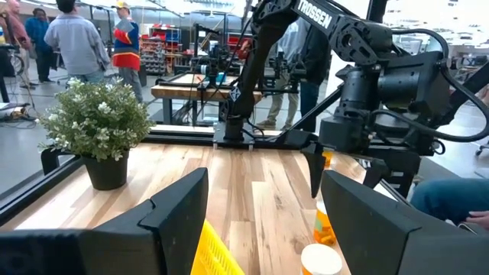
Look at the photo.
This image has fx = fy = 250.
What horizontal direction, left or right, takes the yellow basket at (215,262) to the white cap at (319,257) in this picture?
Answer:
Right
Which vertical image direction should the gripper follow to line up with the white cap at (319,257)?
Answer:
Down
